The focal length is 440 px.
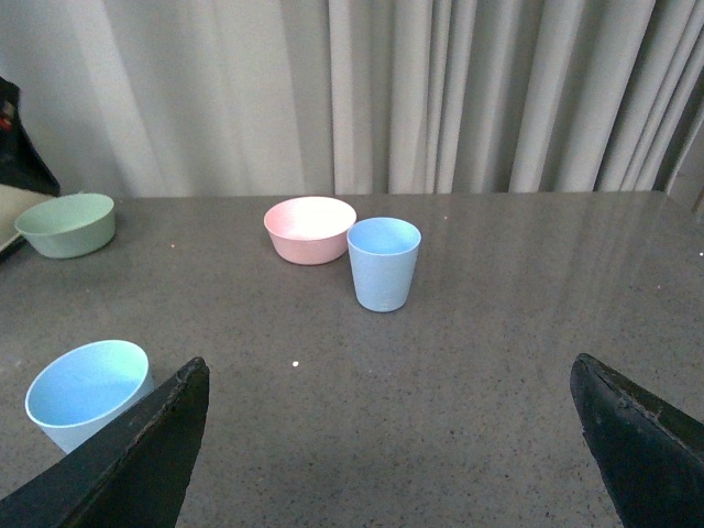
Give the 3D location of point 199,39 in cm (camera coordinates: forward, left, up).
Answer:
(62.3, 21.9, 33.0)

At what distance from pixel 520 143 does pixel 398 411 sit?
1.723 ft

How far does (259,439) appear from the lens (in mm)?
352

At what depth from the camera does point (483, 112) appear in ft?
2.224

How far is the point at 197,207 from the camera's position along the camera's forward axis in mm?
709

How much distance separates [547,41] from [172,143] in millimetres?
586

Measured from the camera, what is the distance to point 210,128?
70.1 centimetres

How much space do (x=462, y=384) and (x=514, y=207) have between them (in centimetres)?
40.3

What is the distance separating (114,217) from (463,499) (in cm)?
63.5

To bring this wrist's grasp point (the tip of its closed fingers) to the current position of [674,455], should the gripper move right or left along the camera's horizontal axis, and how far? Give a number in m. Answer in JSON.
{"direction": "right", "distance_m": 0.045}

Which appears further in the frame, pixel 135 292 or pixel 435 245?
pixel 435 245

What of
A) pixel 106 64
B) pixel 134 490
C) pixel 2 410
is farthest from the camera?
pixel 106 64

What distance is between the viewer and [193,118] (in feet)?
2.267

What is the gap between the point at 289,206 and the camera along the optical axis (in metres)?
0.625

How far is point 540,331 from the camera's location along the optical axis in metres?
0.457

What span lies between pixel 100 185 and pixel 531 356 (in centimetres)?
73.9

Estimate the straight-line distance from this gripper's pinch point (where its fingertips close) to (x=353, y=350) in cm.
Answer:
34.1

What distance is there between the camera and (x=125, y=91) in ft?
2.121

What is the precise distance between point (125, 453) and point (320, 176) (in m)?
0.695

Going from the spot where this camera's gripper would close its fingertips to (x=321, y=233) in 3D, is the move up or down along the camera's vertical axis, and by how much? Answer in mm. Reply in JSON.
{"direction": "up", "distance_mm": 73}

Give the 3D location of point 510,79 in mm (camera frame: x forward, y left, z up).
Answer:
(658, -240, 287)

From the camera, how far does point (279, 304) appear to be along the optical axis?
1.634 feet

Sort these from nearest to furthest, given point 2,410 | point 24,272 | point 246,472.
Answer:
point 246,472 < point 2,410 < point 24,272

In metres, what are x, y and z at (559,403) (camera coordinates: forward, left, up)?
(0.380, -0.181, -0.117)

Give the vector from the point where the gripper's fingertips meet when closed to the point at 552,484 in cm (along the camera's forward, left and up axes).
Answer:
(21.9, -13.9, -13.6)

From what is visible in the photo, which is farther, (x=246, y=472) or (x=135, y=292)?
(x=135, y=292)

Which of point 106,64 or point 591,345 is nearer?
point 591,345
